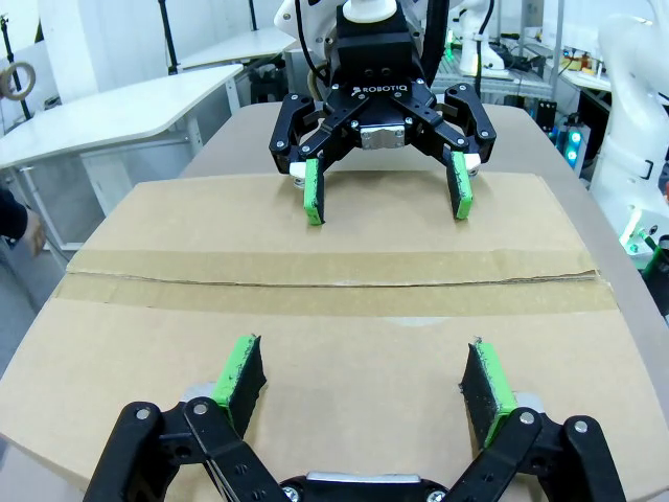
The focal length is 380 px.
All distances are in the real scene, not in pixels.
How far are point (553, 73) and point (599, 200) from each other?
1093 mm

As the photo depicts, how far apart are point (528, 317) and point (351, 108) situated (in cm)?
17.6

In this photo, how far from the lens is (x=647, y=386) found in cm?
12.5

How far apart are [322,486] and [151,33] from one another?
2.25 m

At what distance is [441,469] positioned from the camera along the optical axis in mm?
123

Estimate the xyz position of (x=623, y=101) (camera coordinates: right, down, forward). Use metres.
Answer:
(0.436, -0.233, 0.418)

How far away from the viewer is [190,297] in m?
0.20

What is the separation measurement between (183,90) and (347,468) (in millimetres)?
1128

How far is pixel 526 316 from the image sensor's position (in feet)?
0.56

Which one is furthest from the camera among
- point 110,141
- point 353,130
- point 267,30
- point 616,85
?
point 267,30

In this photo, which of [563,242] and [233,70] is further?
[233,70]

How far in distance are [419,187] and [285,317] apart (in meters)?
0.14

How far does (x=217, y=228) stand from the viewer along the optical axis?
24.6cm

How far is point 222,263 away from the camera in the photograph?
0.22 meters

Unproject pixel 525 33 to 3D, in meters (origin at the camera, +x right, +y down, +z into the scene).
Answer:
(1.122, -1.308, 1.761)

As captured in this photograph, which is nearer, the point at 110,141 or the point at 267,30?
the point at 110,141

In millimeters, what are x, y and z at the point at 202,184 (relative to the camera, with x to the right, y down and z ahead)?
(-109, -59, 296)

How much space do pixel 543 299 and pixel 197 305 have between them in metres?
0.18

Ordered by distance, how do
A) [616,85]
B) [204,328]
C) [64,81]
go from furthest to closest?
[64,81], [616,85], [204,328]

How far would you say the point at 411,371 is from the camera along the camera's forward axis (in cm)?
15.8

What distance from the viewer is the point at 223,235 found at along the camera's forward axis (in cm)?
24.1

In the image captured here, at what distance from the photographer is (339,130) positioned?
24.8 centimetres

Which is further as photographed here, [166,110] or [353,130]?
[166,110]
